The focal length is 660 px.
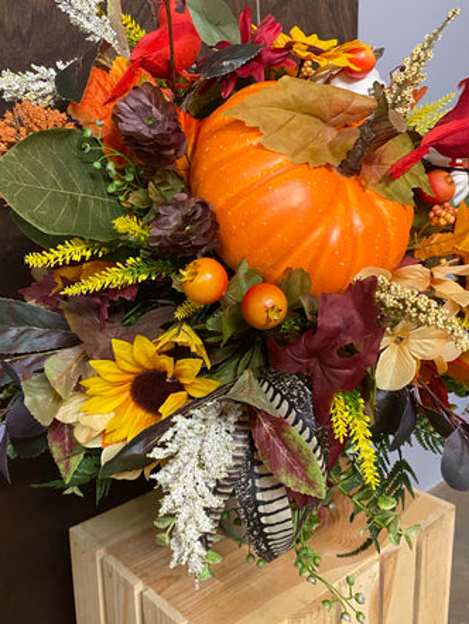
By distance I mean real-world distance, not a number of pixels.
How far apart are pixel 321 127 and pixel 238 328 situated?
20 cm

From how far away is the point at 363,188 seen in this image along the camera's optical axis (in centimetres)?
61

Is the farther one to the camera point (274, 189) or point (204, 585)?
point (204, 585)

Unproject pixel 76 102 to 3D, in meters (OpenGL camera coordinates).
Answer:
(-0.15, 0.20, -0.63)

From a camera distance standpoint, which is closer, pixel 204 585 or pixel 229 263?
pixel 229 263

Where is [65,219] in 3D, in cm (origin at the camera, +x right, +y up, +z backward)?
(-16, 9, -61)

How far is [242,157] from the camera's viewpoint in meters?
0.60

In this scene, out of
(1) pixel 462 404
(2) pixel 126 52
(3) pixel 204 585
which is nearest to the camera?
(2) pixel 126 52

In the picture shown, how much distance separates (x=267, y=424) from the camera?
1.99ft

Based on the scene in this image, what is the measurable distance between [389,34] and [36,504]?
1166 millimetres

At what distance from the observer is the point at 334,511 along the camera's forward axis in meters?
0.91

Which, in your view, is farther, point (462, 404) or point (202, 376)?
point (462, 404)

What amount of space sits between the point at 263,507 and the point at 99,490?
21 cm

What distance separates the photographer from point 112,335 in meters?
0.65

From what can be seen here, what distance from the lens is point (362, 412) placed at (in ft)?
2.11

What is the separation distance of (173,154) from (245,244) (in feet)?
0.34

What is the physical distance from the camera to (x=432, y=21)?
153 centimetres

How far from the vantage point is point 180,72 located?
68 cm

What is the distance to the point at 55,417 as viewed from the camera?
0.65 m

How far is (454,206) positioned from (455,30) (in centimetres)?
114

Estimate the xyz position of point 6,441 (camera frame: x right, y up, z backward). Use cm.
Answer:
(-24, -13, -68)

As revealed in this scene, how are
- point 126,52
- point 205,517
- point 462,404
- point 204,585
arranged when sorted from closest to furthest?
point 205,517, point 126,52, point 204,585, point 462,404

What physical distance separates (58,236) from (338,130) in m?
0.28
